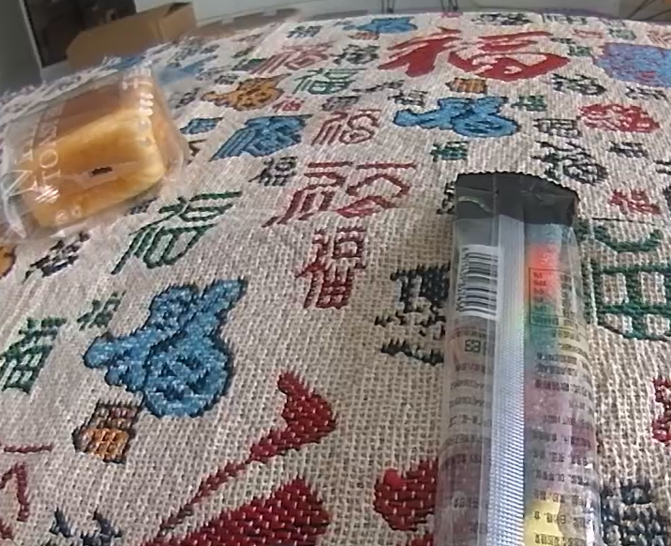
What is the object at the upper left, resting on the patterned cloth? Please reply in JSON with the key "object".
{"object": "bread in a clear plastic wrapper"}
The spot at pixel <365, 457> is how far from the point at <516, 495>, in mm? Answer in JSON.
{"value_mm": 43}
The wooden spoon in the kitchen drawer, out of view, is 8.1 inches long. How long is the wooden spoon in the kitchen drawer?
The wooden spoon is 8.1 inches long.
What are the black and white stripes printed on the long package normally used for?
Scanning the product at checkout
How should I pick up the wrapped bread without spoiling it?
Grip it gently to avoid squashing it
